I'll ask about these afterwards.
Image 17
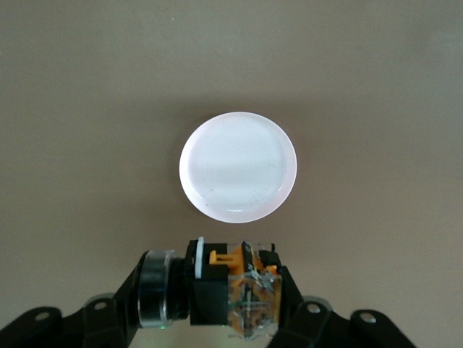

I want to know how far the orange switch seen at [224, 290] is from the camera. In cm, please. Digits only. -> 11.8
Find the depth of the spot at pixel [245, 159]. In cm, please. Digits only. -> 45.3
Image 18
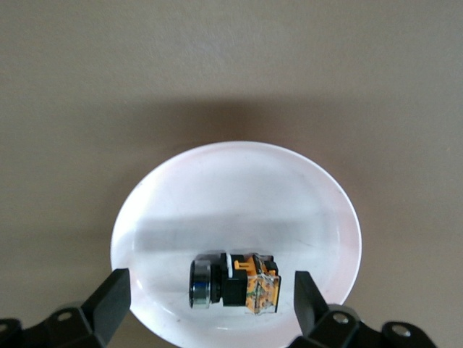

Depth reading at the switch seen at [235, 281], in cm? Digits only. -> 19.9
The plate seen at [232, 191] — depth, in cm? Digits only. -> 20.8
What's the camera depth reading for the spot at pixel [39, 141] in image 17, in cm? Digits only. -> 42.8
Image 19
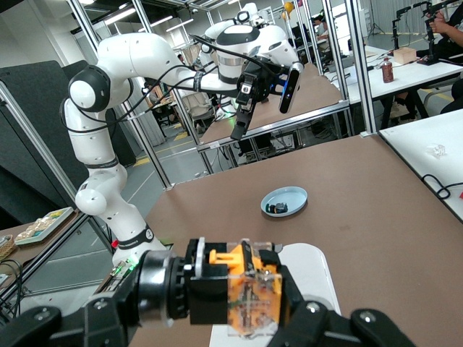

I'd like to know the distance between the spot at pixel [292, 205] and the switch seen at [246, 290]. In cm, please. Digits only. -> 95.4
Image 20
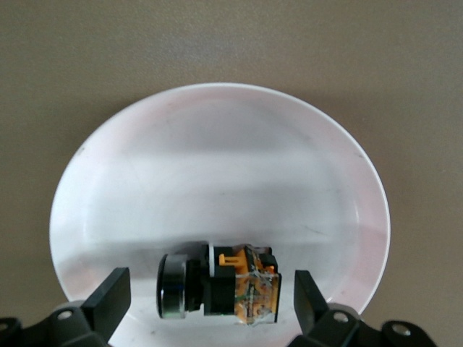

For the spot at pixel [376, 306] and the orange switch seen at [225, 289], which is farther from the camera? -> spot at pixel [376, 306]
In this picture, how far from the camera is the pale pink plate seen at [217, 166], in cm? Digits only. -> 15.6
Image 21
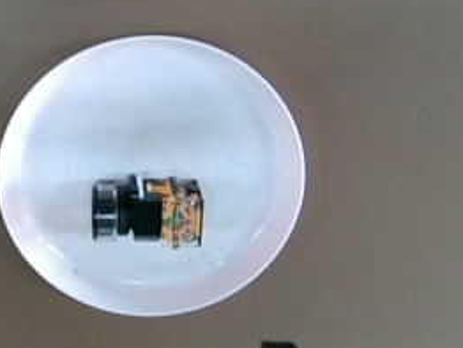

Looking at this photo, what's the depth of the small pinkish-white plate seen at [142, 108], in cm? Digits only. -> 40.8
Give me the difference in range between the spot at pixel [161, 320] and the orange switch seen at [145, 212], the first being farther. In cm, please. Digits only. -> 7.1
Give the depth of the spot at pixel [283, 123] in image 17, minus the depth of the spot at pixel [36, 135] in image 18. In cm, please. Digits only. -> 24.5
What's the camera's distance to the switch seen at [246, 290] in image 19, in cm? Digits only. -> 12.2
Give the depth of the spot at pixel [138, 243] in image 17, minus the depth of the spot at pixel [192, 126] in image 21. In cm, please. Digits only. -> 8.1
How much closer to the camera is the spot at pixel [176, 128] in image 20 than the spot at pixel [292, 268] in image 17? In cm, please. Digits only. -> 39.0
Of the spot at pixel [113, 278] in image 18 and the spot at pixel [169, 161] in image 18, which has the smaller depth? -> spot at pixel [113, 278] in image 18
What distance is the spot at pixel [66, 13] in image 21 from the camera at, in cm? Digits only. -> 38.1
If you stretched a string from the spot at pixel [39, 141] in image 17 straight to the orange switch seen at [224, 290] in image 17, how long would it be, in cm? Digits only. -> 43.9
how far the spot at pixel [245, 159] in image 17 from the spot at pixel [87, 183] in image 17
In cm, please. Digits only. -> 26.1
